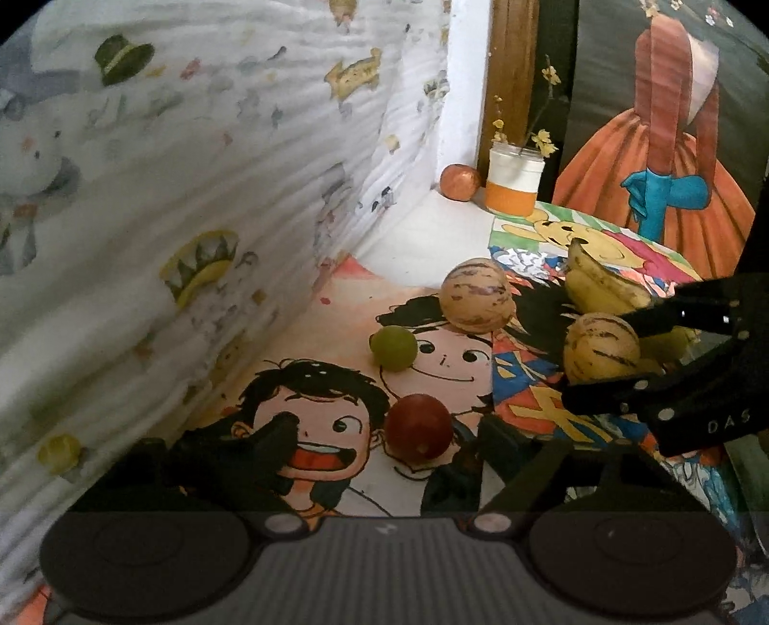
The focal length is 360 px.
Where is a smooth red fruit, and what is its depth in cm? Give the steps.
Pixel: (417, 424)
Opposite edges: (418, 393), (418, 462)
Size in the image = 462 - 393 = 69 px
True size ≈ 3.0 cm
Distance = focal length · true size / size in the image = 360 · 3.0 / 69 = 15.7 cm
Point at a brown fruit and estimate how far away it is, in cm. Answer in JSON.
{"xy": [460, 181], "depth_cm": 50.0}
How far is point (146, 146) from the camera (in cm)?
7.1
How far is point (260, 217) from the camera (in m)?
0.13
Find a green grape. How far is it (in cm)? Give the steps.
Pixel: (393, 345)
Opposite edges: (384, 327), (405, 369)
Size in the image = √((405 - 384)² + (369 - 327)²) = 47 px
True size ≈ 2.7 cm
Distance = focal length · true size / size in the image = 360 · 2.7 / 47 = 20.7 cm
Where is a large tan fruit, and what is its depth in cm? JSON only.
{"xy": [476, 300], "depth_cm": 21.4}
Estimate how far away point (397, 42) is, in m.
0.19
